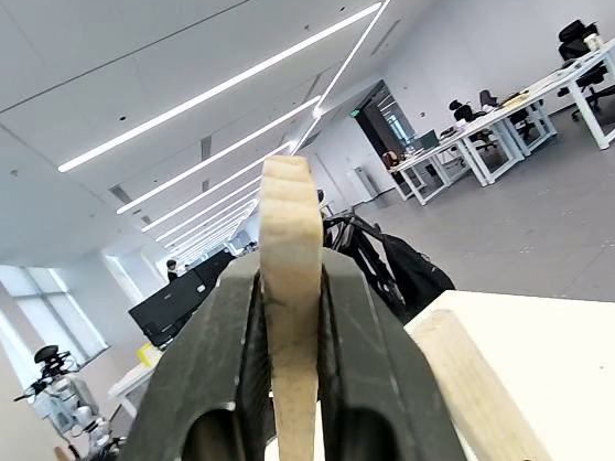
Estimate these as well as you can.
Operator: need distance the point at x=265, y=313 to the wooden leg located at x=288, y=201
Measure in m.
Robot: 0.026
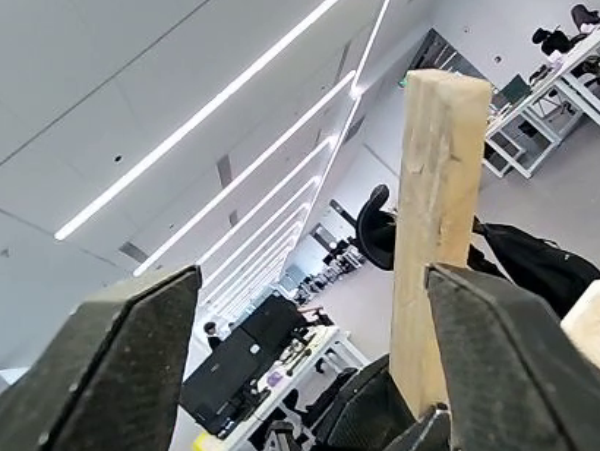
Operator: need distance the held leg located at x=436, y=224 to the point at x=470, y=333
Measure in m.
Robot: 0.054
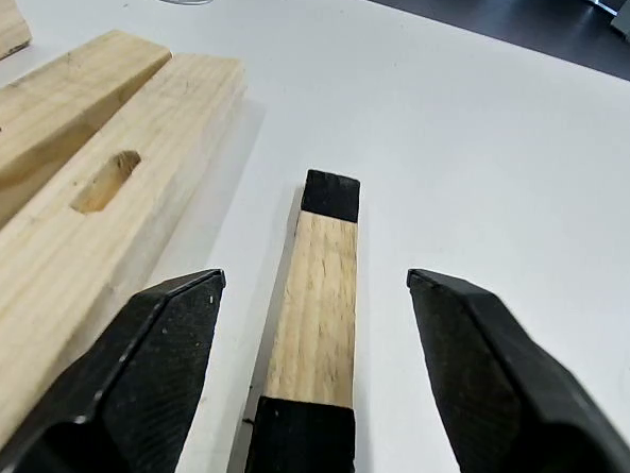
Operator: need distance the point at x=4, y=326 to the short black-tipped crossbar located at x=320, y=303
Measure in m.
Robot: 0.079
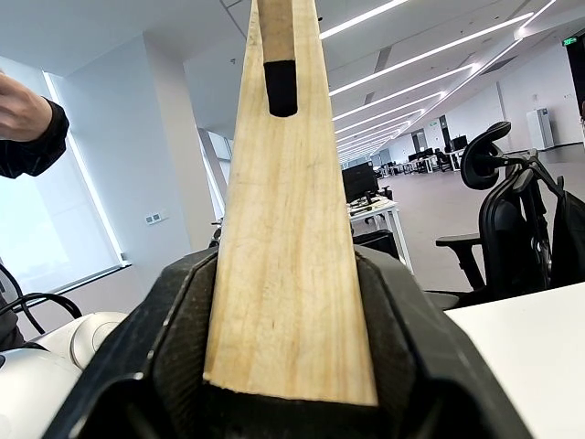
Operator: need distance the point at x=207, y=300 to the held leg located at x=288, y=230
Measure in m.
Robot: 0.031
